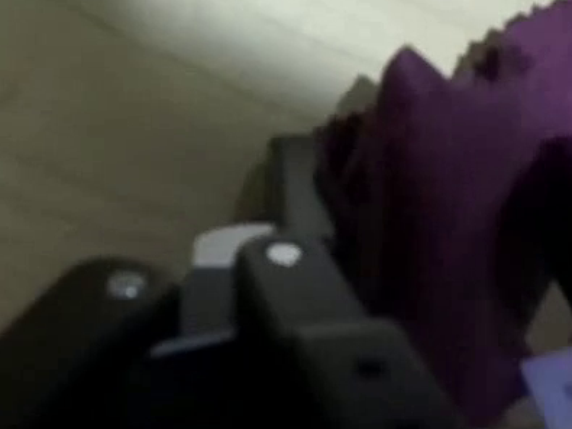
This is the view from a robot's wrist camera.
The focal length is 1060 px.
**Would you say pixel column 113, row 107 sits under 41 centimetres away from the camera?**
yes

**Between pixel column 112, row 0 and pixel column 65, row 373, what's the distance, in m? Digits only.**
0.077

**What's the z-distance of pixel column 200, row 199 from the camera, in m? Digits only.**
0.176

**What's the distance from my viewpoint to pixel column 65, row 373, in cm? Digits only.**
10.4

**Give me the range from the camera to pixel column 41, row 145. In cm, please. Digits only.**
16.9

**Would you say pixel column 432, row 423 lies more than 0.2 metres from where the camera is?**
no

